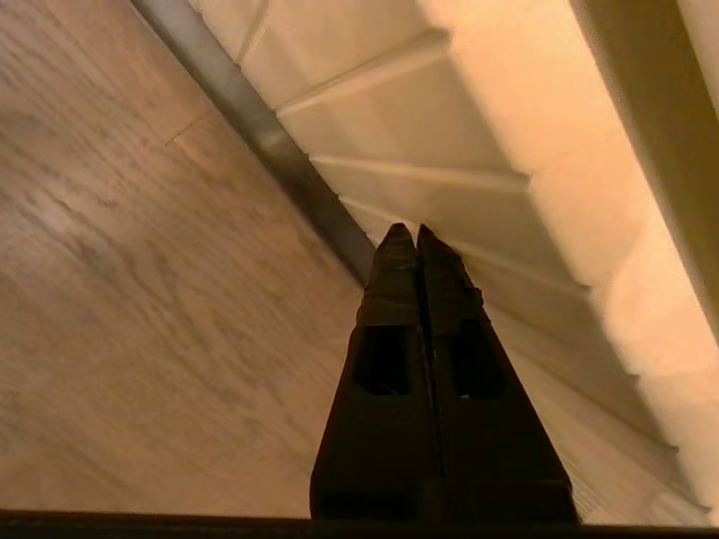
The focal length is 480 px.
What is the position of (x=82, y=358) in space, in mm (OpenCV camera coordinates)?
(-255, 82, 448)

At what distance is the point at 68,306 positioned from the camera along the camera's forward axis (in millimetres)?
434

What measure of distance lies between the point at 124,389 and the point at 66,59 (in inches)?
11.58

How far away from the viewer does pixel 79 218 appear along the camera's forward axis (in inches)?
16.53

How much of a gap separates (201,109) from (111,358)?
0.245m

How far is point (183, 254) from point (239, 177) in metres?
0.089

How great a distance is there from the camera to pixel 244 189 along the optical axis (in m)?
0.457

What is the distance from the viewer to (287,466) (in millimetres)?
541

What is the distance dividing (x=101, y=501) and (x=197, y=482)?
0.090 metres

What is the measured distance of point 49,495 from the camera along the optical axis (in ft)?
1.525

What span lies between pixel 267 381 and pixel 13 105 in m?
0.329

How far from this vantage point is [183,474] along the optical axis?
1.654 feet

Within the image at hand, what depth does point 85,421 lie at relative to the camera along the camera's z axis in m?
0.461

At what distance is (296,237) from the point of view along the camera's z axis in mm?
483

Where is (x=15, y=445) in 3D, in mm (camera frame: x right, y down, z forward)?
(-316, 162, 446)

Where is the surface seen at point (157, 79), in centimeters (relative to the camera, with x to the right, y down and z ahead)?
(-17.1, -16.2, 41.3)

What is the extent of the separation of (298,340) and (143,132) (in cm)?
24.6

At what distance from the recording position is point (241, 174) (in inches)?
17.80
